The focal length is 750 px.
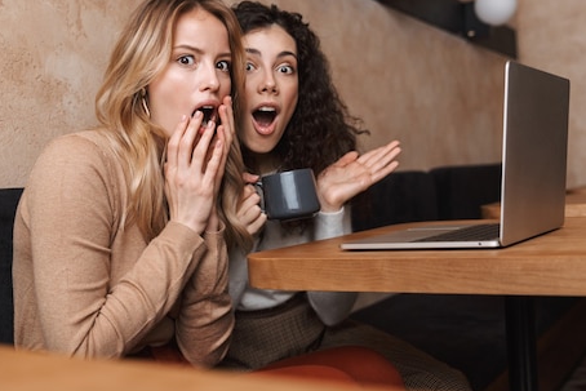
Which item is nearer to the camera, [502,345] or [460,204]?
[502,345]

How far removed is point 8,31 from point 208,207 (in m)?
0.63

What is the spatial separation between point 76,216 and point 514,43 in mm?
4512

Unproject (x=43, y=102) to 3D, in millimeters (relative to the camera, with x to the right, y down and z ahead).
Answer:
(-533, -199, 1569)

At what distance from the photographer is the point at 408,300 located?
111 inches

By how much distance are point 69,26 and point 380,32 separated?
1.85 m

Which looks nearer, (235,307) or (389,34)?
(235,307)

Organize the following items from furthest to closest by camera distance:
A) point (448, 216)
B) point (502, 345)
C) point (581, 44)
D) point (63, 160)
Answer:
point (581, 44) > point (448, 216) > point (502, 345) > point (63, 160)

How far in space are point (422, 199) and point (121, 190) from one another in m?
1.87

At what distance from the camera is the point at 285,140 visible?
72.8 inches

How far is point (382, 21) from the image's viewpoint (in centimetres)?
327

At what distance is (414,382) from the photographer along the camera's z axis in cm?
148

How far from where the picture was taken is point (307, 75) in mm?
1909

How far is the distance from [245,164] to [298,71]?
31 centimetres

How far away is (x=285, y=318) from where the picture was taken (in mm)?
1573

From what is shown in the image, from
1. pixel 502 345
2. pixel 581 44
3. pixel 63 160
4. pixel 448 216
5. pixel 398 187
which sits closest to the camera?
pixel 63 160

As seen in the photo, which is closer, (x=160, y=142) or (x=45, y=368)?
(x=45, y=368)

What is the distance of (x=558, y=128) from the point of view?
4.26 ft

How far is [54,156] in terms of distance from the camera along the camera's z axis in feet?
3.59

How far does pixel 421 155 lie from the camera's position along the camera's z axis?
11.7 ft

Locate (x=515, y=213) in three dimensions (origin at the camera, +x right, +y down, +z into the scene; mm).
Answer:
(324, 26, 1107)

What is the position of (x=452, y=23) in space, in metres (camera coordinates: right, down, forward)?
(0.85, -0.92, 4.06)

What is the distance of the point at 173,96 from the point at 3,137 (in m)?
0.39
